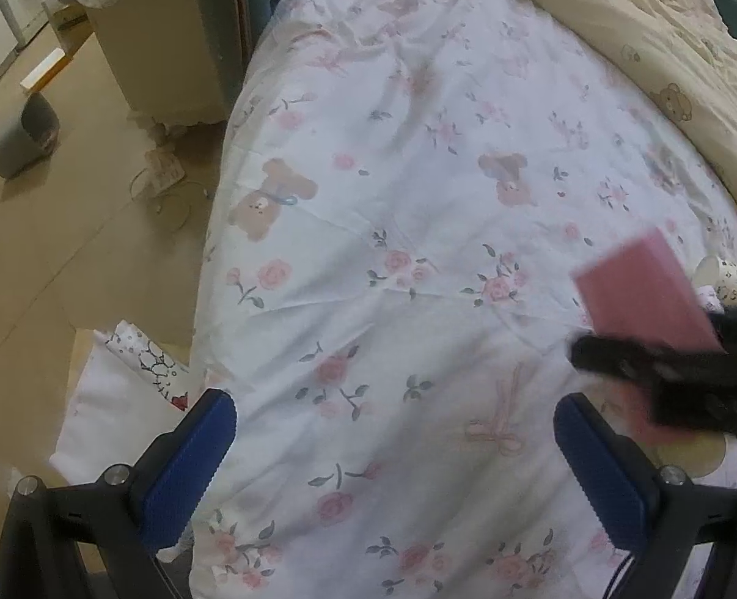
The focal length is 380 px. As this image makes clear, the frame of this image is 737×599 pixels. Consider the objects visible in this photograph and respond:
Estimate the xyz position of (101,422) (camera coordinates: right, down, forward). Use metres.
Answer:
(-0.455, 0.210, 0.496)

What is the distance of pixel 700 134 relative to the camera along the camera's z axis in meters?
0.323

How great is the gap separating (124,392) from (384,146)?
541mm

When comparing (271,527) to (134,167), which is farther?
(134,167)

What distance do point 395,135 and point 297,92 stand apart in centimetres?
9.3

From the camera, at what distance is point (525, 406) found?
233 millimetres

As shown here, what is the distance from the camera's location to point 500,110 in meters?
0.323

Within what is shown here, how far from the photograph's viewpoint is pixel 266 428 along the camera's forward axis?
19.6cm

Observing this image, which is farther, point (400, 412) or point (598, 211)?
point (598, 211)

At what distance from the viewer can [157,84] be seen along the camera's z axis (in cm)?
61.7

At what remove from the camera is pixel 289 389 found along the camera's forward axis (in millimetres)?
206

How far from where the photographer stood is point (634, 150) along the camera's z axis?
0.339 metres

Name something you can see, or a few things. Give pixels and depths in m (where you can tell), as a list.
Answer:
- patterned paper cup (731, 283)
- beige quilt (637, 17): 0.332 m
- sheet (423, 200): 0.273 m

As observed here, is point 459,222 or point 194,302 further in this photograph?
point 194,302

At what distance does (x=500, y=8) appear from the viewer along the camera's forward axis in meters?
0.398

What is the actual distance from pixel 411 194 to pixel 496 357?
0.134 metres

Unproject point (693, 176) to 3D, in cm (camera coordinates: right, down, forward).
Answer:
(40.8, -15.4, 32.4)

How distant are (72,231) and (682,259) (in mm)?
1218
